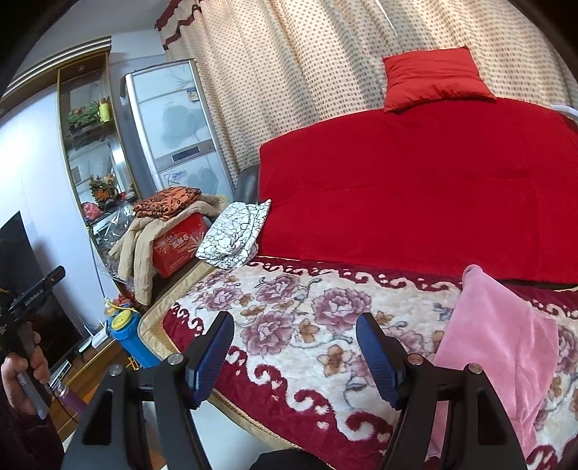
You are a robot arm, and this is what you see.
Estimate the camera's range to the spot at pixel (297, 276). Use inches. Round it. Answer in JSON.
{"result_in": 26}

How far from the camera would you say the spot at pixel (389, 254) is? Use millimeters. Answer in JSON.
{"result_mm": 574}

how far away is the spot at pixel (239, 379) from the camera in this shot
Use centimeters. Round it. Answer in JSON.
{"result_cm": 38}

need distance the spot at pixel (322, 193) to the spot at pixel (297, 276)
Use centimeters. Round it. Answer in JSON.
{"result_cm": 31}

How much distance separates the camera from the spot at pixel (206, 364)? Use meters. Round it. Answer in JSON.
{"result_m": 0.08}

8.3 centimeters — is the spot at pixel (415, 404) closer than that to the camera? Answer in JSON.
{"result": true}

